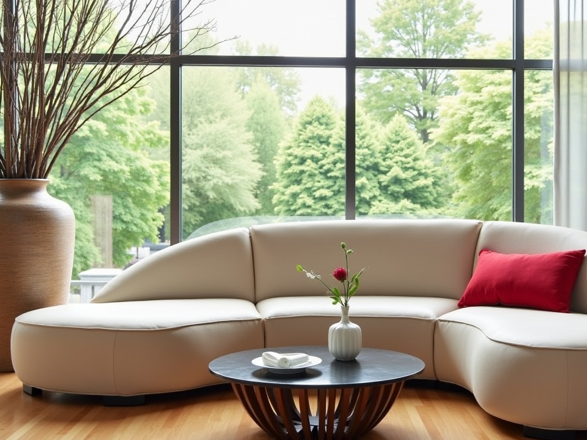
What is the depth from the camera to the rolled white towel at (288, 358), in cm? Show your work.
Edges: (261, 357), (308, 359)
Physical size parallel to the image plane ≈ 17.5 cm
Apparent size = √((308 − 261)² + (359 − 357)²) = 47 px
Focal length ≈ 710 px
Distance = focal length × physical size ÷ apparent size = 710 × 17.5 ÷ 47 = 264.4 cm
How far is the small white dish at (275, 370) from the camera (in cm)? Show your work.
Edges: (251, 362), (321, 361)
Physical size parallel to the image plane ≈ 26.2 cm
Apparent size = √((321 − 251)² + (362 − 361)²) = 70 px
Distance = focal length × physical size ÷ apparent size = 710 × 26.2 ÷ 70 = 265.7 cm
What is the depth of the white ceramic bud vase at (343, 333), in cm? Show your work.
Edges: (345, 305), (345, 361)
Physical size parallel to the image plane ≈ 22.1 cm
Apparent size = 361 − 305 = 56 px
Distance = focal length × physical size ÷ apparent size = 710 × 22.1 ÷ 56 = 280.2 cm
